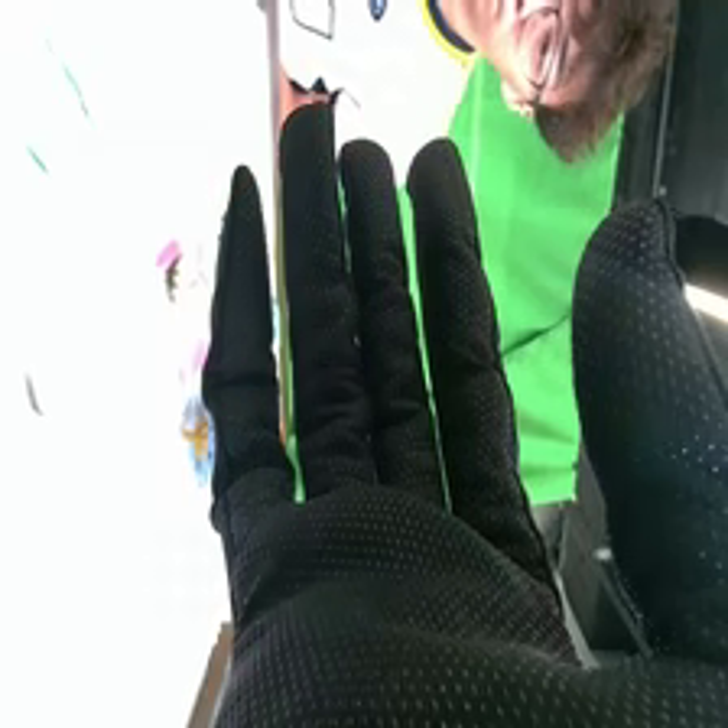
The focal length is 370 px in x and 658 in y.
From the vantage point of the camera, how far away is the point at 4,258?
0.410 ft

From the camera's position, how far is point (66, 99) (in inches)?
5.79
